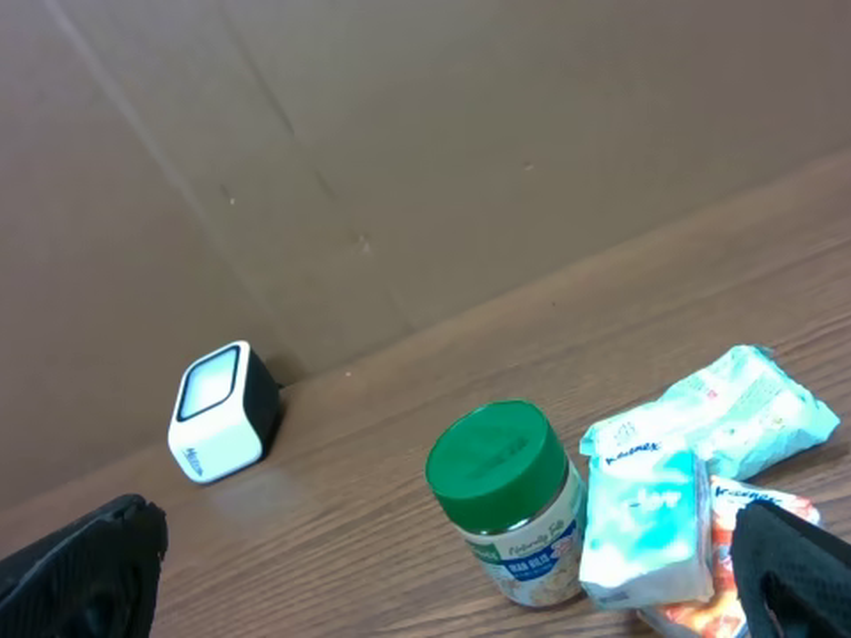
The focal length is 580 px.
* **fingertip-to-green-lidded jar located at x=507, y=500 distance (mm):** 165
* **L/R offset from the gripper to the teal tissue pack located at x=731, y=412 (mm):** 142 to the right
* **TCP to the smaller tissue pack located at x=646, y=521 along tool axis (mm):** 110
* **lateral correction for the smaller tissue pack located at x=646, y=521:** right
